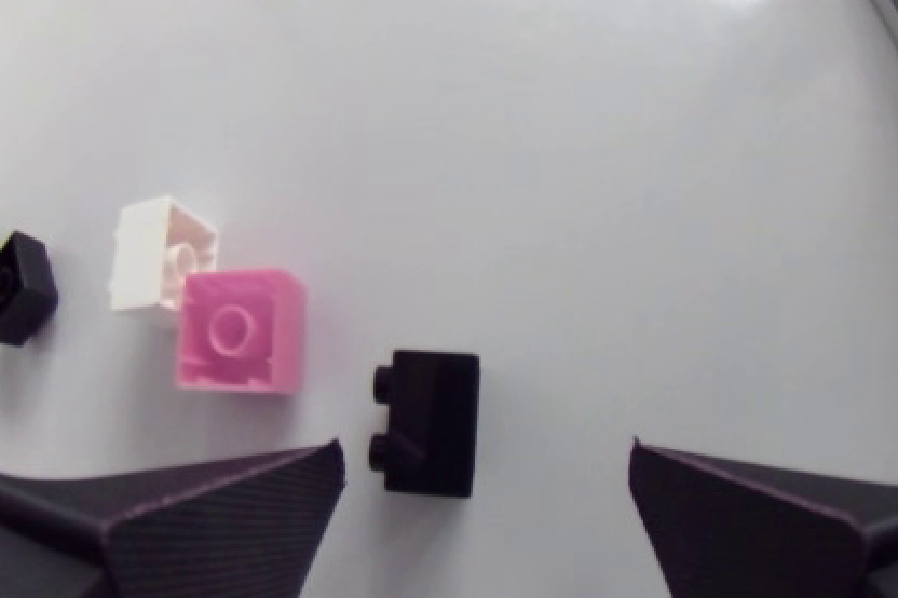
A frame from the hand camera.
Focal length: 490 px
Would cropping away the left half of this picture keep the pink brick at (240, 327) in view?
no
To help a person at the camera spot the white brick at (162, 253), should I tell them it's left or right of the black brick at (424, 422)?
left
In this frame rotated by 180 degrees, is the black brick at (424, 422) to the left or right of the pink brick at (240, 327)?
left
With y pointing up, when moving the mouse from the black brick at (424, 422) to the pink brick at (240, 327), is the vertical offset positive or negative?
positive
